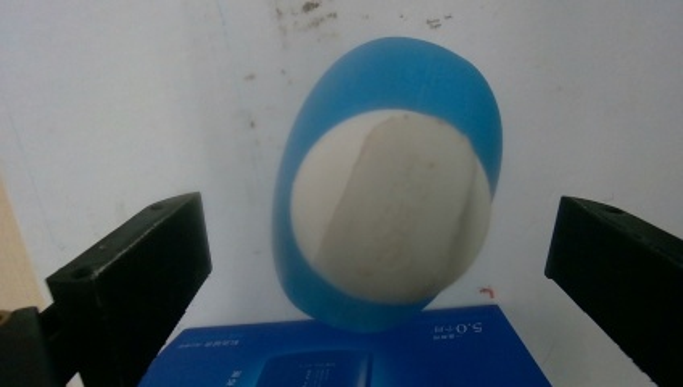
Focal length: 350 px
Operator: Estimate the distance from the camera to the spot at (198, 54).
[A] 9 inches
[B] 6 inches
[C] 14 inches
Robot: A
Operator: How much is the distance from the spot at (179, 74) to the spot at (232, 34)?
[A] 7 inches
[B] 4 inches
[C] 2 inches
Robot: C
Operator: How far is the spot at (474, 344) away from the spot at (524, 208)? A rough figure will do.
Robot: 4 inches
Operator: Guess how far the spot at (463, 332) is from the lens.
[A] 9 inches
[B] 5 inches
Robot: A
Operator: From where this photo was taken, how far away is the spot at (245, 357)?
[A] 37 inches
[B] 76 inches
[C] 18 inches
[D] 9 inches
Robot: D
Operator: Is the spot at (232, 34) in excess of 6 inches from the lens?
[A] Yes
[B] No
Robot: A
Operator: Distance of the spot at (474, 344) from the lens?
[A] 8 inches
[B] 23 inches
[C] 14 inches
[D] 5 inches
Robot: A
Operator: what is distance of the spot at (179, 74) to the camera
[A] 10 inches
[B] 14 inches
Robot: A
